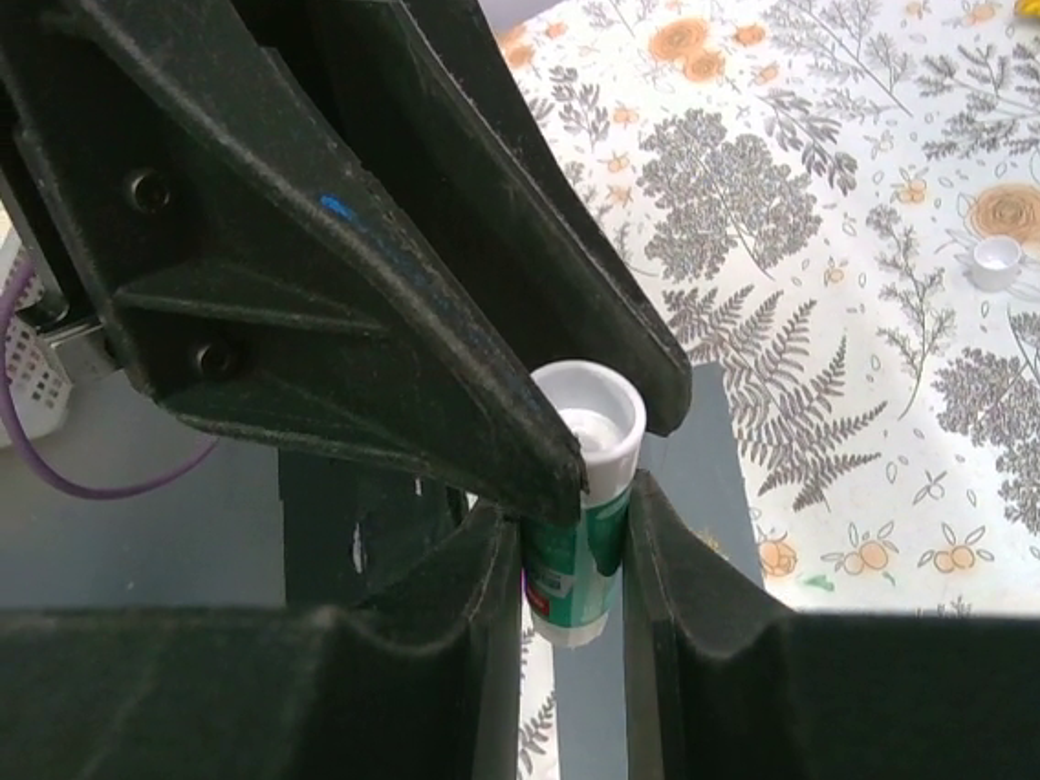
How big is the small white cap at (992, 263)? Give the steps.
True size ~ 2.1 cm
Opposite edges: (973, 263), (1018, 263)
Size in pixels = 1018 - 973 = 45 px
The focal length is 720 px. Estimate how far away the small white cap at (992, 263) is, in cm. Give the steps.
Distance = focal length * true size / size in pixels = 720 * 2.1 / 45 = 33.6 cm
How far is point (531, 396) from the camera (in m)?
0.10
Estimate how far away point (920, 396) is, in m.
0.35
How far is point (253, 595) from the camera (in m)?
0.45
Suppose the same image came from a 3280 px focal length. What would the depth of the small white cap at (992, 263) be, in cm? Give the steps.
Distance = focal length * true size / size in pixels = 3280 * 2.1 / 45 = 153.1 cm
